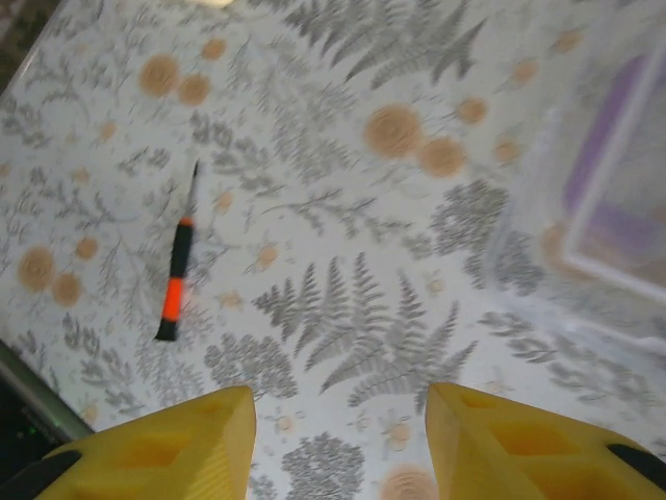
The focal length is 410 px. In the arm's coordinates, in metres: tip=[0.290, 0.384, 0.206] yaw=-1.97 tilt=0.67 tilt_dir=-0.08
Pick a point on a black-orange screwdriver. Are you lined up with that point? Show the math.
Black-orange screwdriver: at (185, 226)
Going straight down, the gripper lands at: (406, 353)
Error right in the image ≈ -0.165 m
Error up in the image ≈ 0.099 m
Image right, in the arm's axes = (cos(yaw), sin(yaw)) = (cos(-1.97), sin(-1.97)) = (-0.389, -0.921)
Image up, in the arm's axes = (-sin(yaw), cos(yaw)) = (0.921, -0.389)
Move = error right × image right + error up × image up = -0.165 × (-0.389, -0.921) + 0.099 × (0.921, -0.389) = (0.155, 0.113) m
Target = tip + move = (0.290, 0.384) + (0.155, 0.113) = (0.445, 0.497) m
Distance to move = √(0.155² + 0.113²) = 0.192 m
Lined up (within 0.02 m)? 0.192 ≥ 0.02, so no
